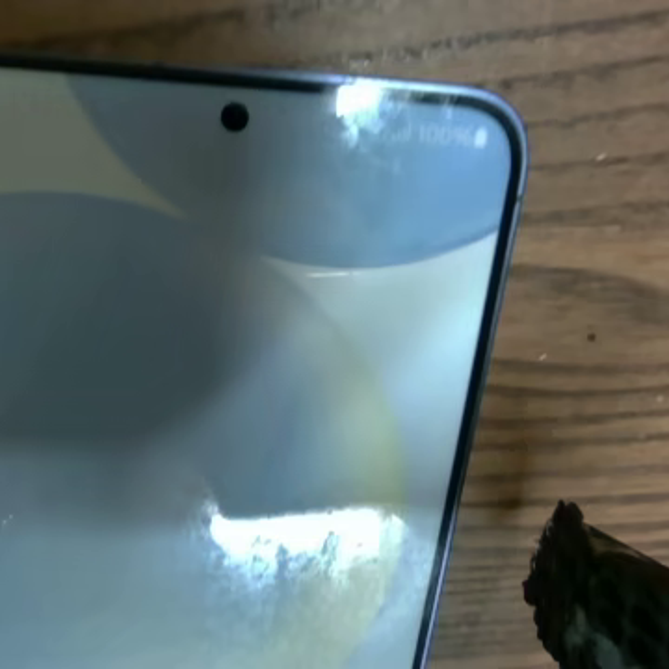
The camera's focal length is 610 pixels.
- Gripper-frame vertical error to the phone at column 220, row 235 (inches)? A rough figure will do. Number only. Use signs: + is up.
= 2
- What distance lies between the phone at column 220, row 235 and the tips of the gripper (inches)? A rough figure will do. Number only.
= 2
